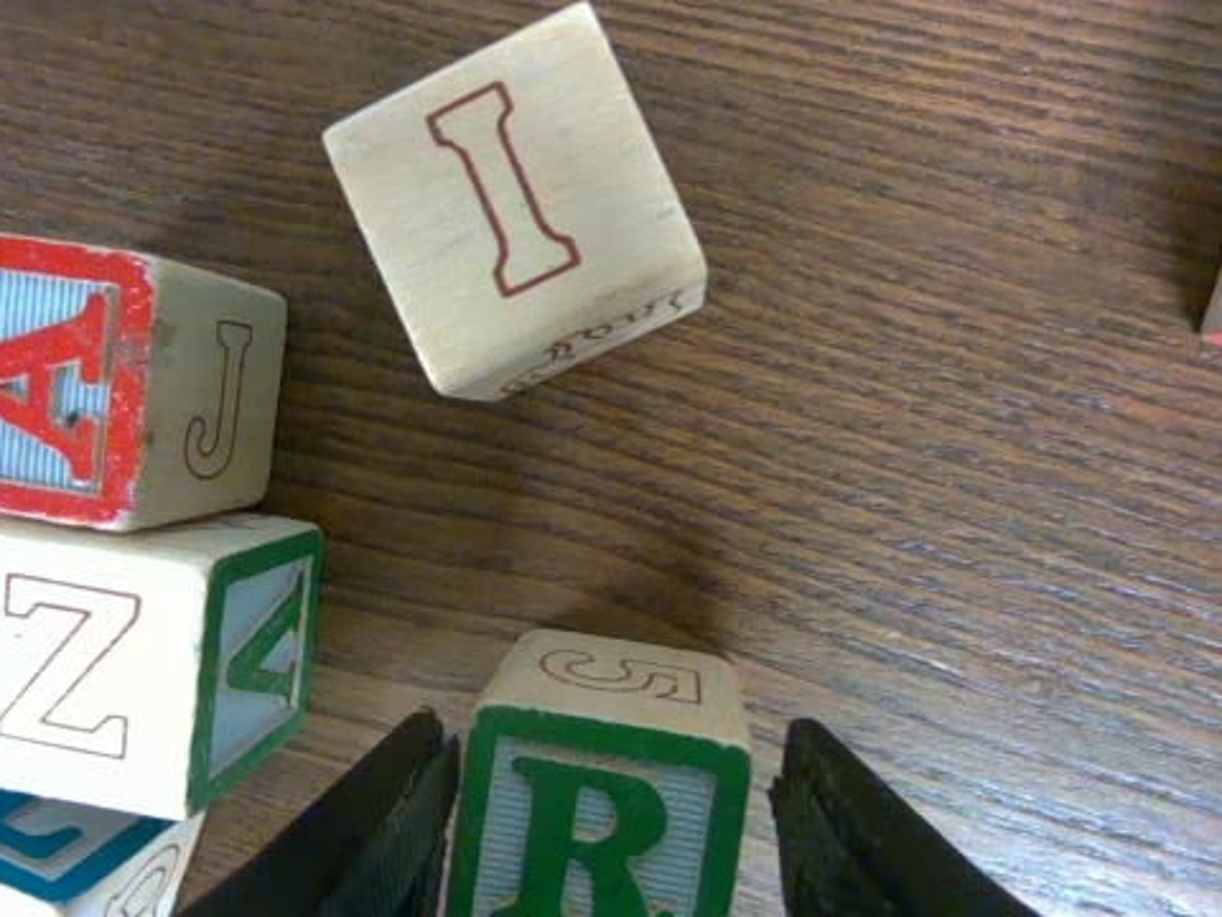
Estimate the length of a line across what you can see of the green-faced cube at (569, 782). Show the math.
Real size ≈ 2.9 cm
Opposite edges: (467, 769), (744, 804)
Size in pixels = √((744 − 467)² + (804 − 769)²) = 279 px
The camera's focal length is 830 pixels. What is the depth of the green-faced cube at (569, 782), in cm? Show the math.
Distance = focal length × real size / size in pixels = 830 × 2.9 / 279 = 8.6 cm
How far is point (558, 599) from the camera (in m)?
0.12
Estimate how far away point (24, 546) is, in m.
0.09
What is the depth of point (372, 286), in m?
0.12
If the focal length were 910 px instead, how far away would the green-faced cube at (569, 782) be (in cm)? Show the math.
Distance = focal length × real size / size in pixels = 910 × 2.9 / 279 = 9.5 cm
